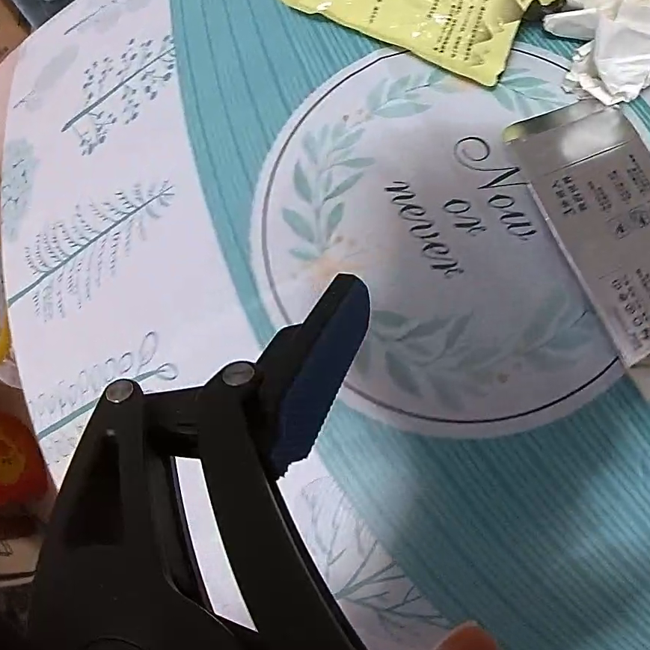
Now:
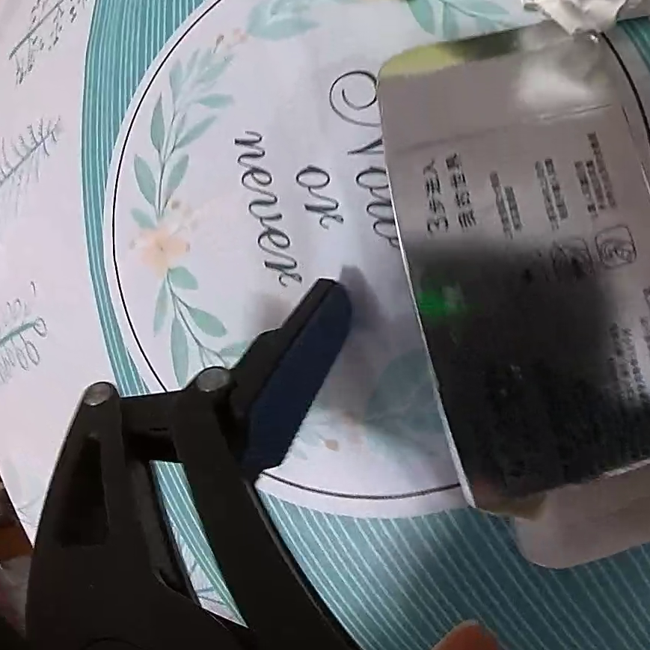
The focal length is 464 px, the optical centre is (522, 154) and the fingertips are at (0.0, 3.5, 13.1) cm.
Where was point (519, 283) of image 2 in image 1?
[618, 234]
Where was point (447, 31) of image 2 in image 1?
[523, 110]
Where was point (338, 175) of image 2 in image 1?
[475, 202]
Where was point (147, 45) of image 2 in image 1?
[266, 121]
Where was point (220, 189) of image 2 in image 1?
[380, 223]
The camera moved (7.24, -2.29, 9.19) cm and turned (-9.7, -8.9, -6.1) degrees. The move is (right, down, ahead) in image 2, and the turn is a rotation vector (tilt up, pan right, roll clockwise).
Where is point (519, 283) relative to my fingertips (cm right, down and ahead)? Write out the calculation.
In image 1: (618, 234)
Lens distortion: small
Corrected for the turn = (618, 234) rotated by (9.7, 8.9, 6.1) degrees = (689, 170)
Disparity in x = 689 − 519 = 170 px
Pixels from centre = 689 − 522 = 167 px
Depth = (focal length × move right − pixels from centre × move ahead) / disparity = (464 × 7.24 − 167 × 9.19) / 170 = (3359.36 − 1534.73) / 170 = 1824.63 / 170 = 10.7 cm
Right of the camera = (x − centre x) × depth / focal length = (519 − 522) × 10.7 / 464 = -0.1 cm
Down from the camera = (y − centre y) × depth / focal length = (283 − 154) × 10.7 / 464 = 3.0 cm
Offset = (right, down, depth) − fingertips = (-0.1, 3.0, 10.7) − (0.0, 3.5, 13.1) = (-0.1, -0.5, -2.4) cm
Between the fingers? yes
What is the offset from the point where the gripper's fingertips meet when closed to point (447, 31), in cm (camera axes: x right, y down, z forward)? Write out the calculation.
In image 1: (523, 110)
Lens distortion: small
Corrected for the turn = (523, 110) rotated by (9.7, 8.9, 6.1) degrees = (606, 32)
Disparity in x = 606 − 447 = 159 px
Pixels from centre = 606 − 522 = 84 px
Depth = (focal length × move right − pixels from centre × move ahead) / disparity = (464 × 7.24 − 84 × 9.19) / 159 = (3359.36 − 771.96) / 159 = 2587.4 / 159 = 16.3 cm
Right of the camera ≈ -2.7 cm
Down from the camera ≈ -4.5 cm
Offset = (right, down, depth) − fingertips = (-2.7, -4.5, 16.3) − (0.0, 3.5, 13.1) = (-2.7, -8.0, 3.2) cm
Between the fingers? no
